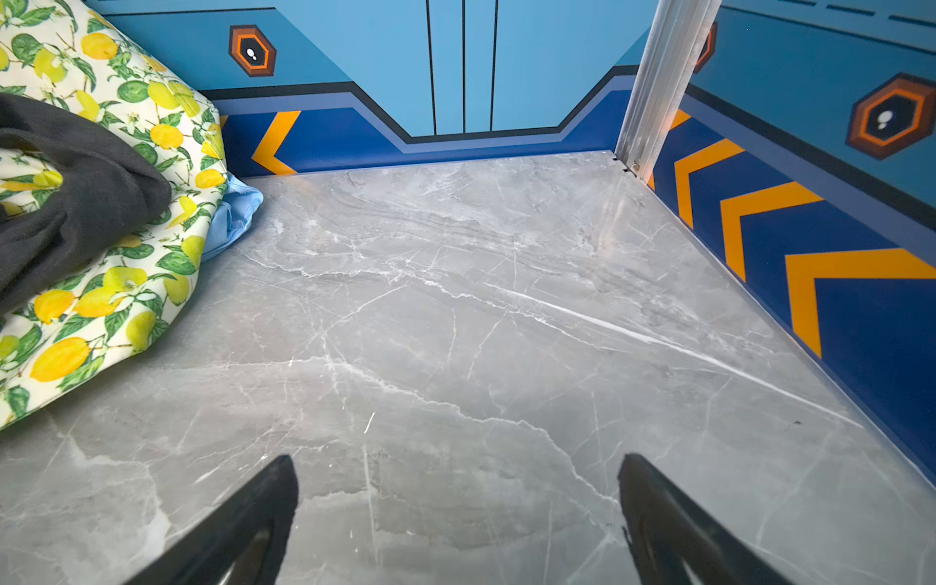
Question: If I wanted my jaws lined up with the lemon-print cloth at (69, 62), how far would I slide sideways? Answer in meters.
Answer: 0.319m left

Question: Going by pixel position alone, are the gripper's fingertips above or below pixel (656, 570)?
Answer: Above

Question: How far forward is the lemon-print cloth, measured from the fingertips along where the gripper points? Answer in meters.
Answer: Approx. 0.263m

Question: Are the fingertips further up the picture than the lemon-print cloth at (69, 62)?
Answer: No

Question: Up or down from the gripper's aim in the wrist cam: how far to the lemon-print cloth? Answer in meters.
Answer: 0.119m up

